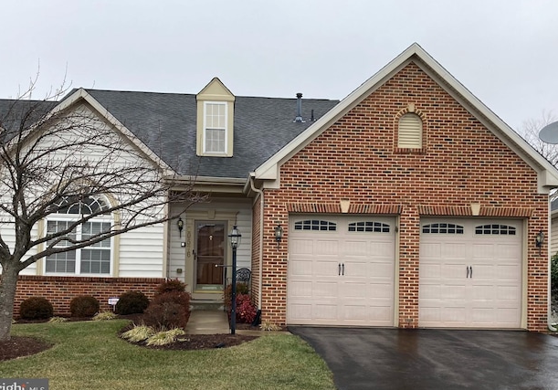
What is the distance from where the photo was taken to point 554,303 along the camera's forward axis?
57.9 feet

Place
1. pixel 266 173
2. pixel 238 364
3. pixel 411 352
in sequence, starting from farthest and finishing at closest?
pixel 266 173 > pixel 411 352 > pixel 238 364

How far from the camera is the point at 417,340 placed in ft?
37.7

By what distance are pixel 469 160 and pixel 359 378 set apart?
6.93m

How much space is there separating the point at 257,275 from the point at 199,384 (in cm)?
613

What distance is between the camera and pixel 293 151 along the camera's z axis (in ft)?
42.9

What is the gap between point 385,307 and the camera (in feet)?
43.8

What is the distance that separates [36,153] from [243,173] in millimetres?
5086

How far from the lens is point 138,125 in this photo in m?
17.8

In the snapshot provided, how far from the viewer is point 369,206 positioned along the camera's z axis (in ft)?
43.3

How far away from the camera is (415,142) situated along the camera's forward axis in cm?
1352

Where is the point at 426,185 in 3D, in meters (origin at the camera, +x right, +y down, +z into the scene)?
(3.24, -0.20, 13.30)

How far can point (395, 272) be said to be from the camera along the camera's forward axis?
13.3 meters

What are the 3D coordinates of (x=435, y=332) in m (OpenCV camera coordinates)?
(3.26, 2.88, 12.60)

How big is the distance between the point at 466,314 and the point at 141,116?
36.5 feet

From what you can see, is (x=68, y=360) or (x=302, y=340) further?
(x=302, y=340)

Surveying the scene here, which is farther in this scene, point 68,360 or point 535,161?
point 535,161

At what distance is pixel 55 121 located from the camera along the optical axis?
12.4 metres

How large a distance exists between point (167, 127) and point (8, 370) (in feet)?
35.9

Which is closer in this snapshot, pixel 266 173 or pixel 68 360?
pixel 68 360

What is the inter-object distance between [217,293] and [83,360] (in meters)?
7.71

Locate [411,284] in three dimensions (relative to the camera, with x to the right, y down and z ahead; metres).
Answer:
(2.87, 1.94, 13.10)

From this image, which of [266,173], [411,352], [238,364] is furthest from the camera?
[266,173]
